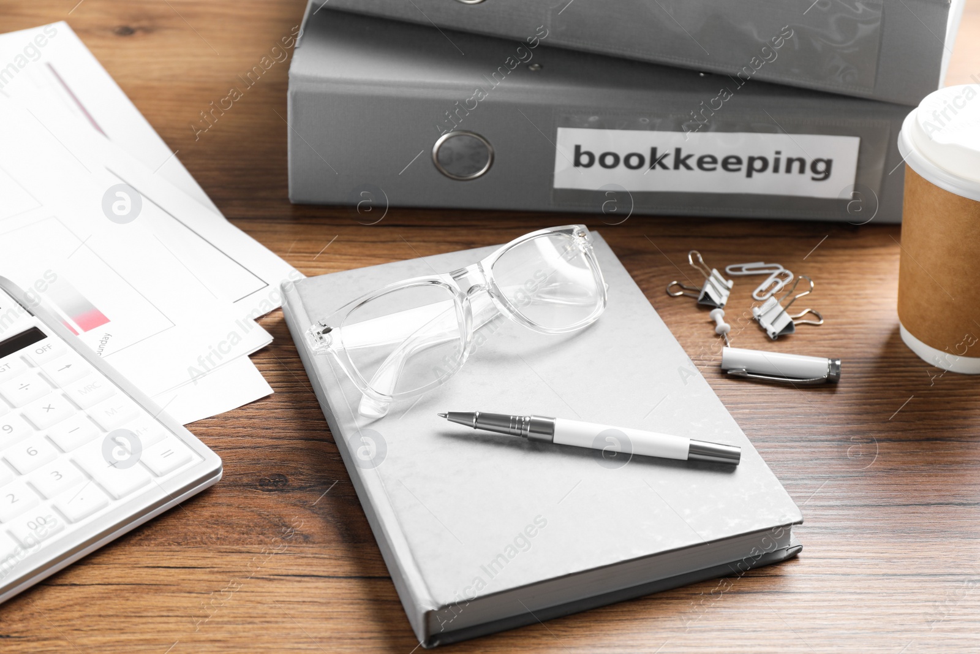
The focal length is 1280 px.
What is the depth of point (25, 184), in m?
0.58
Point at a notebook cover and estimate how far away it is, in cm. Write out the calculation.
Location: (538, 483)
Endpoints: (326, 417), (801, 515)
Size in the image = √((801 − 326)² + (515 − 417)²) = 485 px
Real size ≈ 17.6 cm
Depth = focal length × real size / size in the image = 1280 × 17.6 / 485 = 46.4 cm
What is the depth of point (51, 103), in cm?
63.0
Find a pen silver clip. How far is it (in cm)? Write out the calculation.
Location: (778, 379)
Endpoints: (728, 372), (825, 382)
Size in the image = √((825 − 728)² + (382 − 372)²) = 98 px
Real size ≈ 4.0 cm
Depth = focal length × real size / size in the image = 1280 × 4.0 / 98 = 52.2 cm
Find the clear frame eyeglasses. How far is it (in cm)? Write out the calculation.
Location: (454, 310)
Endpoints: (316, 351), (595, 260)
Size in the image = √((595 − 316)² + (351 − 260)²) = 293 px
Real size ≈ 11.9 cm
Depth = focal length × real size / size in the image = 1280 × 11.9 / 293 = 52.0 cm
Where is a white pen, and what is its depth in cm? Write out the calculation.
Location: (598, 437)
Endpoints: (439, 414), (739, 455)
Size in the image = √((739 − 439)² + (455 − 414)²) = 303 px
Real size ≈ 11.2 cm
Depth = focal length × real size / size in the image = 1280 × 11.2 / 303 = 47.3 cm
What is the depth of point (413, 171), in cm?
59.6
